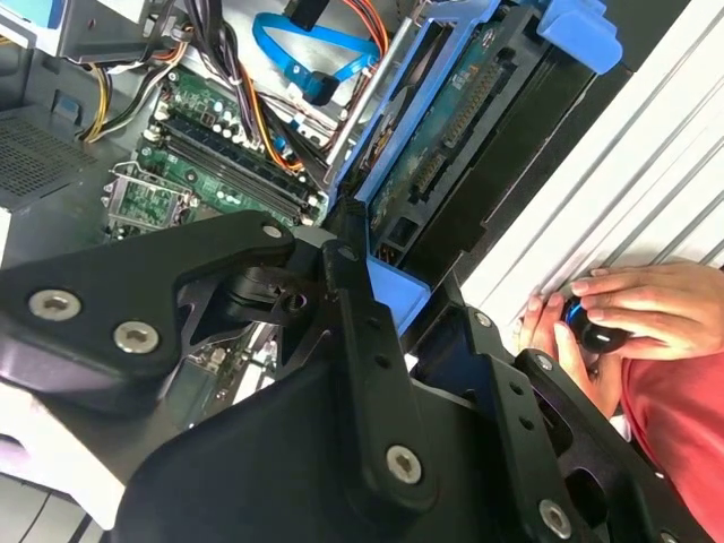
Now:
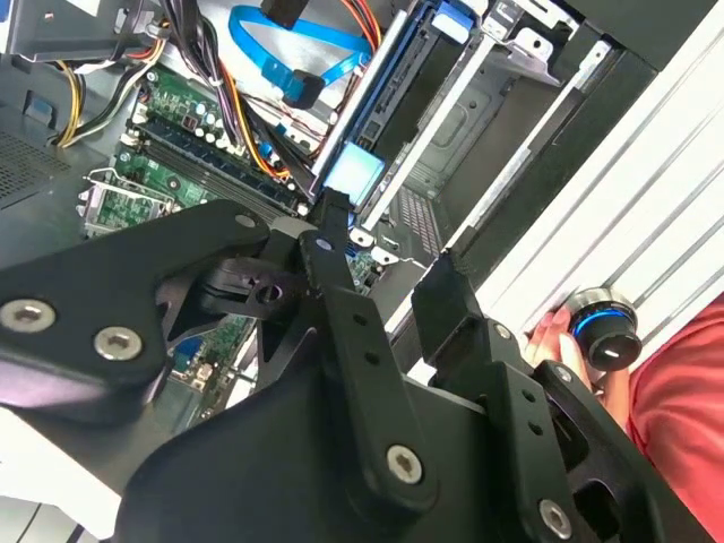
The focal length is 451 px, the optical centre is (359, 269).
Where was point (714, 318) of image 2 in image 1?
hidden
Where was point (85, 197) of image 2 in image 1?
[109, 189]
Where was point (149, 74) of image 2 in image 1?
[171, 74]
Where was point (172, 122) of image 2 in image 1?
[191, 119]
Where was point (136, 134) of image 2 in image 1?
[157, 129]
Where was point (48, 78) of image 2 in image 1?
[75, 78]
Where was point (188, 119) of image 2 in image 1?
[206, 116]
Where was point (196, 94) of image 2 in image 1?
[213, 93]
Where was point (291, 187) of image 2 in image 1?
[302, 179]
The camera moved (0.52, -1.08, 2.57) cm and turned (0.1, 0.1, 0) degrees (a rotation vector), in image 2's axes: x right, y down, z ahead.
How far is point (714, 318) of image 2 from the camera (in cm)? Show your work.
Match in image 1: hidden, so can't triangulate
Depth by eye ≈ 47.0 cm
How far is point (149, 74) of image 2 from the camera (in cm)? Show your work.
Match in image 1: (171, 74)
Lens distortion: small
Corrected for the turn = (171, 74) rotated by (-0.1, -0.1, 0) degrees = (170, 75)
Disparity in x = 170 − 149 = 21 px
Pixels from centre = 170 − 359 = -189 px
Depth = (focal length × move right − pixels from centre × move ahead) / disparity = (451 × 0.52 − (-189) × 2.57) / 21 = (234.52 − (-485.73)) / 21 = 720.25 / 21 = 34.3 cm
